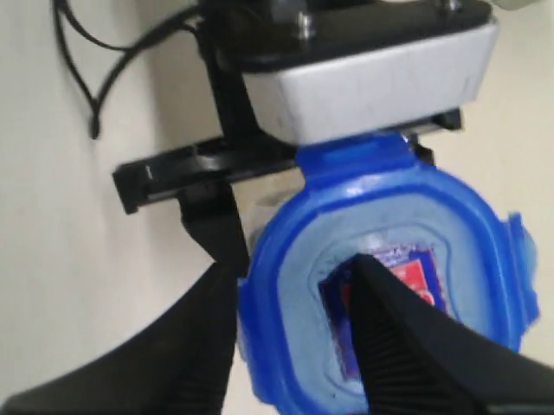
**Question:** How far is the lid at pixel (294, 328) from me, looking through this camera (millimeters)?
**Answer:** 123 millimeters

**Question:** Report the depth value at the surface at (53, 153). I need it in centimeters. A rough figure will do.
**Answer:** 26 centimeters

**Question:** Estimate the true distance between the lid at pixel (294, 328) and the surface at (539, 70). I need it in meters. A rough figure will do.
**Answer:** 0.44 meters

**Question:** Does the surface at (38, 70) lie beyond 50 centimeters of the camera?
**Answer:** No

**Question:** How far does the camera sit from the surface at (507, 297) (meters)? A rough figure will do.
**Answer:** 0.13 meters

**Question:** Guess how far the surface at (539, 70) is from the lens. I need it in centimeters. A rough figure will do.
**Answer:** 44 centimeters

